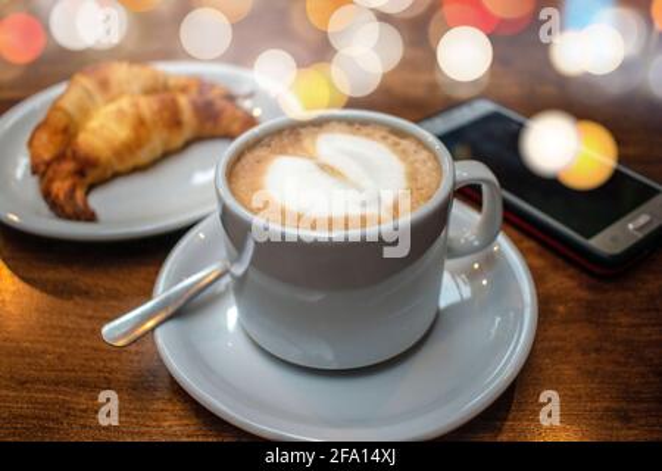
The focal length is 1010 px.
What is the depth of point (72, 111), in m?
0.555
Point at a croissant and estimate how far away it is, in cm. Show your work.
Position in the image: (136, 142)
Endpoints: (41, 187), (227, 97)
Size in pixels = √((227 - 41)² + (187 - 97)²) = 207 px
Physical size ≈ 11.2 cm
Distance = focal length × physical size / size in pixels = 1010 × 11.2 / 207 = 54.6 cm
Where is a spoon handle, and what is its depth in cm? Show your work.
Position in the image: (161, 306)
Endpoints: (106, 342), (227, 265)
Size in pixels = √((227 - 106)² + (342 - 265)²) = 143 px
Physical size ≈ 6.0 cm
Distance = focal length × physical size / size in pixels = 1010 × 6.0 / 143 = 42.4 cm
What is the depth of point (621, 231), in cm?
47.2
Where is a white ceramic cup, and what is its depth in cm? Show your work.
Position in the image: (347, 273)
Endpoints: (239, 308), (500, 205)
Size in pixels = √((500 - 239)² + (308 - 205)²) = 281 px
Physical size ≈ 11.0 cm
Distance = focal length × physical size / size in pixels = 1010 × 11.0 / 281 = 39.5 cm
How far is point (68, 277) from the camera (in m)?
0.470
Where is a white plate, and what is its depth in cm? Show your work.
Position in the image: (358, 395)
Endpoints: (166, 365), (531, 342)
Size in pixels = √((531 - 166)² + (365 - 342)²) = 366 px
Physical size ≈ 14.7 cm
Distance = focal length × physical size / size in pixels = 1010 × 14.7 / 366 = 40.6 cm
